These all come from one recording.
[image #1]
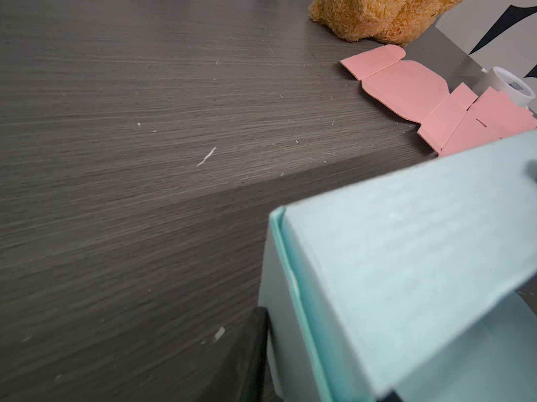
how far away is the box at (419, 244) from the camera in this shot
6 cm.

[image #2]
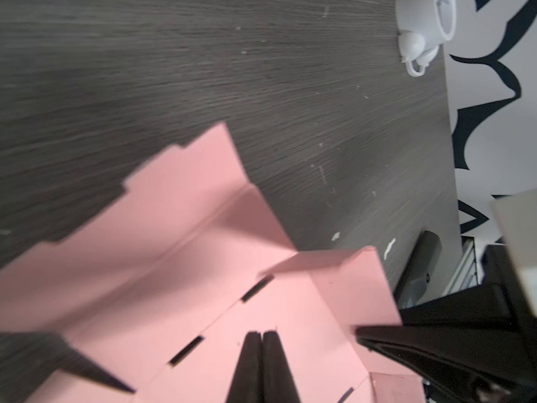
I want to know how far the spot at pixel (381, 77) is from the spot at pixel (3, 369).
37 cm.

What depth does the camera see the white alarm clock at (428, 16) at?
31 cm.

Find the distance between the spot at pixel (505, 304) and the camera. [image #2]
13 cm.

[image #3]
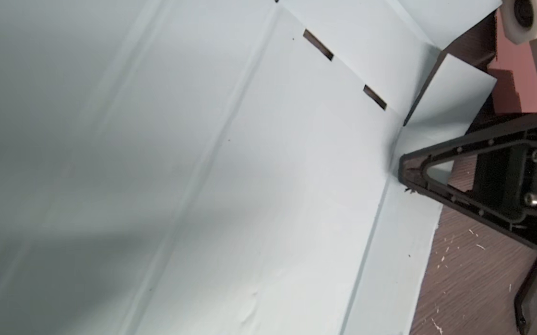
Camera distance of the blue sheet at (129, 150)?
12 cm.

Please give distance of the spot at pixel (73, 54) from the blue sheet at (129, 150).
3 cm.

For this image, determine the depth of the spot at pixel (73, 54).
11 cm.

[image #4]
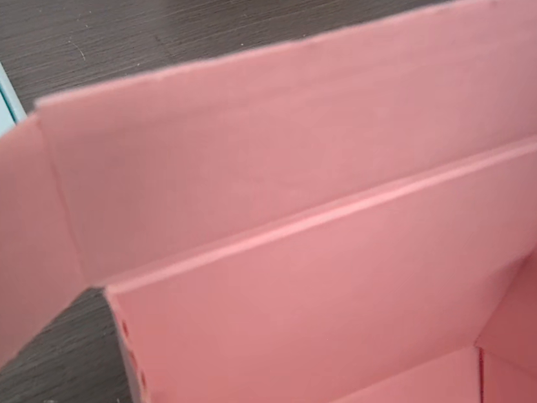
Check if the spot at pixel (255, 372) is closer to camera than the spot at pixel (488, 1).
No.

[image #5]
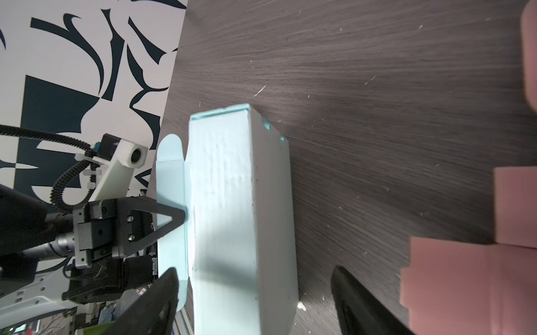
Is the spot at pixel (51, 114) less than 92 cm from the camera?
Yes.

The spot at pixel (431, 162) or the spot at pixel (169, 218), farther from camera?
The spot at pixel (169, 218).

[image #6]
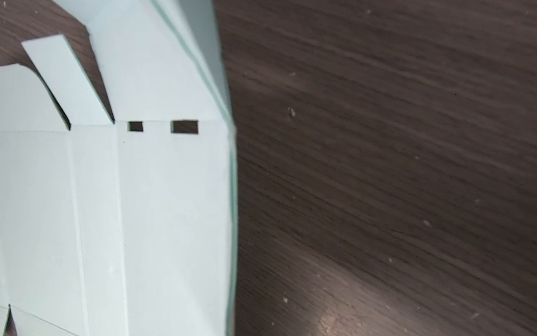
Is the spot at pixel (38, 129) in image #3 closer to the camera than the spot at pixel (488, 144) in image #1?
No.

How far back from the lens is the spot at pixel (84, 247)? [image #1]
14 cm.

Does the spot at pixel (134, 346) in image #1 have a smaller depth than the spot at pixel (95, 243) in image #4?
No.

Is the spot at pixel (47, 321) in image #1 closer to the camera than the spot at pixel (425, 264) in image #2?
Yes.

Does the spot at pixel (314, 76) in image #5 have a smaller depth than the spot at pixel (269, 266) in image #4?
No.

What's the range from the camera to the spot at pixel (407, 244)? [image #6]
12 cm.

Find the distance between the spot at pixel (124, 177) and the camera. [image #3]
12 cm.

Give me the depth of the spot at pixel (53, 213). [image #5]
24 cm.

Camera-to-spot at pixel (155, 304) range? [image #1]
13 cm.

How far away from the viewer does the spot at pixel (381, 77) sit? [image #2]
30 cm.

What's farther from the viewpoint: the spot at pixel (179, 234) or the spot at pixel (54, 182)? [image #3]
The spot at pixel (179, 234).

